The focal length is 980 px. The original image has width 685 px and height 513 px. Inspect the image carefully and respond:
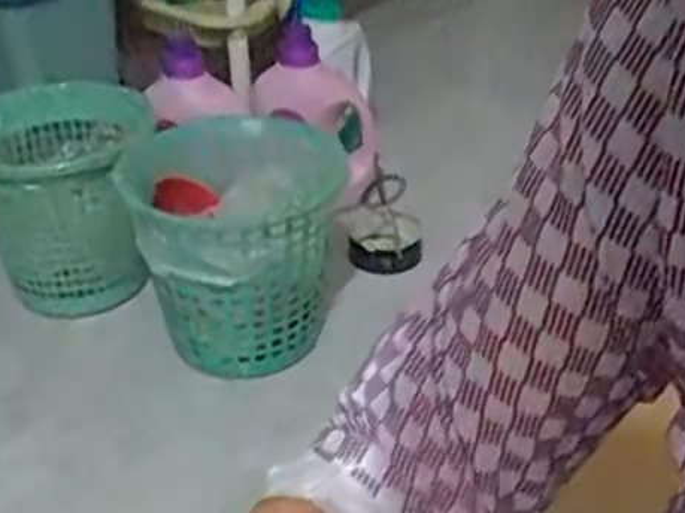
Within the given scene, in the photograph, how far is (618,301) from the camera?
304 mm

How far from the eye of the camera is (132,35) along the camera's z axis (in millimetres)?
1494

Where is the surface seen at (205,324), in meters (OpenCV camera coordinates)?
(-0.148, 0.073, 1.051)

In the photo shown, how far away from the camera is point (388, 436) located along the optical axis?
0.354 m

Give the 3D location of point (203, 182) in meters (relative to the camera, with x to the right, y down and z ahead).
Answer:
(-0.155, -0.082, 1.085)

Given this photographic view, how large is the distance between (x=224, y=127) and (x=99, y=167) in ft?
0.505

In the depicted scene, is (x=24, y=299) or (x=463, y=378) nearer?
(x=463, y=378)

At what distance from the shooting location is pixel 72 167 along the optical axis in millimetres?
1108

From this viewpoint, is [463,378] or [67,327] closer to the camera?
[463,378]

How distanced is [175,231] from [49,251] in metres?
0.216

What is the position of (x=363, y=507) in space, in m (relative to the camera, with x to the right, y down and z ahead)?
(0.007, 0.088, 0.341)

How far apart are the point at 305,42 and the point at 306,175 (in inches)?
12.87

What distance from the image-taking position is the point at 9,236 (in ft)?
3.488

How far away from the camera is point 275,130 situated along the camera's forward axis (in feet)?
3.816

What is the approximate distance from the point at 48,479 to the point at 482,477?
774 millimetres

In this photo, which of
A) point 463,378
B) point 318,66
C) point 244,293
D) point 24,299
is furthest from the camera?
point 318,66

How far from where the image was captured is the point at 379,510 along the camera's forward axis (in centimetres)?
34.3

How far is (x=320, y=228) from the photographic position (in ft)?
3.407

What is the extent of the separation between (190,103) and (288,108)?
132 millimetres

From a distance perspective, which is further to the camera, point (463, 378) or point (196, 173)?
point (196, 173)

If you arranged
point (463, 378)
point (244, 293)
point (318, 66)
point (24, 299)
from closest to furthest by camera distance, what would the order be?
1. point (463, 378)
2. point (244, 293)
3. point (24, 299)
4. point (318, 66)

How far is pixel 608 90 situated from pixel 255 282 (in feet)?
2.488

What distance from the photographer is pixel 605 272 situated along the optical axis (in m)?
0.299
